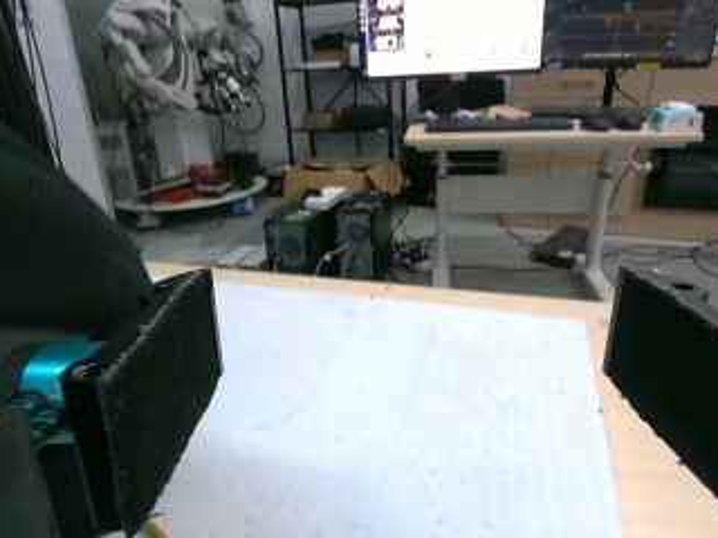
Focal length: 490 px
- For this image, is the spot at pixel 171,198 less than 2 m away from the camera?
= no
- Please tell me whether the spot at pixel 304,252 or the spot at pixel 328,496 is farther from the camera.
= spot at pixel 304,252
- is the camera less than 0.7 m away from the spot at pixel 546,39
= no
